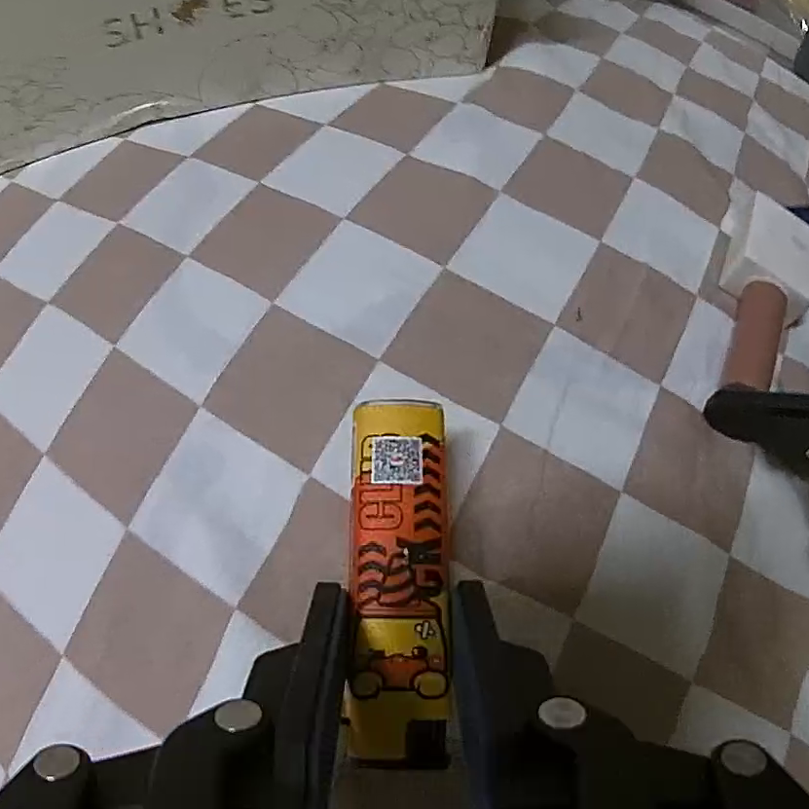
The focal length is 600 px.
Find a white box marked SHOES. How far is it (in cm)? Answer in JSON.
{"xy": [147, 36], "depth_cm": 17.1}
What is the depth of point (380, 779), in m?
0.126
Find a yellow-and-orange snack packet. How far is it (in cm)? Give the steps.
Pixel: (400, 523)
Endpoints: (348, 585), (449, 585)
Span in the image = 449 - 348 = 101 px
Actual span ≈ 2.0 cm
Depth = focal length * actual span / span in the image = 600 * 2.0 / 101 = 11.9 cm
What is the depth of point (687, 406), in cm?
16.6
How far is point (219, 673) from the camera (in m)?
0.135
